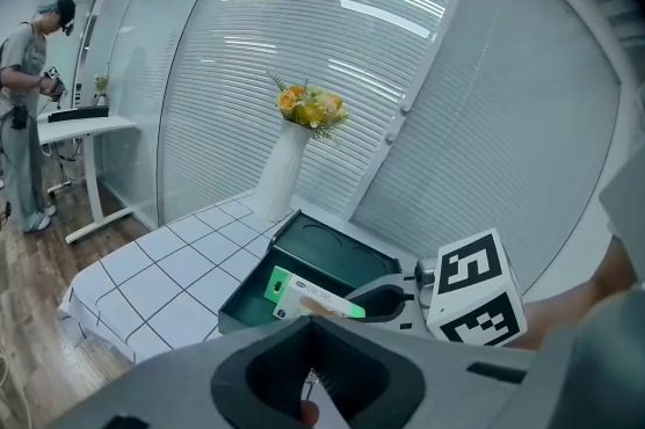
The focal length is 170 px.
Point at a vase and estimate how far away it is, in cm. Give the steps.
Position in the image: (277, 182)
Opposite edges: (265, 166), (297, 176)
Size in pixels = sqrt((297 - 265)^2 + (176 - 166)^2) = 34 px
True size ≈ 7.8 cm
Distance from the camera = focal length * true size / size in pixels = 170 * 7.8 / 34 = 39.0 cm
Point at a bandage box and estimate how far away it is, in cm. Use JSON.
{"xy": [296, 296], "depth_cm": 19.7}
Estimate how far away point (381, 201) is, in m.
0.611
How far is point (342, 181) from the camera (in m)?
0.620
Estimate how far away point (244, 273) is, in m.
0.277
